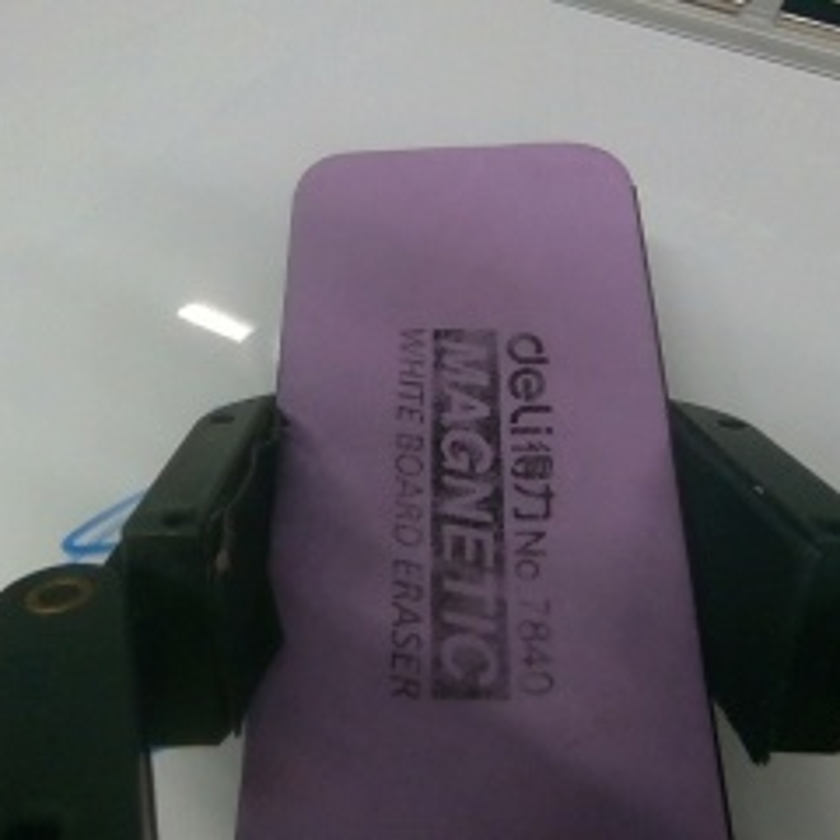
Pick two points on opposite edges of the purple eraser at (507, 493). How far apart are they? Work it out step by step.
Real size ≈ 4.3 cm
Edge pixels: (278, 493), (673, 493)
Apparent size = 673 − 278 = 395 px
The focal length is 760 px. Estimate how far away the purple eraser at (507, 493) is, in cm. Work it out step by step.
Depth = focal length × real size / apparent size = 760 × 4.3 / 395 = 8.3 cm
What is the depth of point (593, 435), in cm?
8.5
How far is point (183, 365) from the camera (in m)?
0.136
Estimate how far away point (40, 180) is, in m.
0.157
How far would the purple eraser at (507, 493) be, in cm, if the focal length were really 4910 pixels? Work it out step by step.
Depth = focal length × real size / apparent size = 4910 × 4.3 / 395 = 53.5 cm
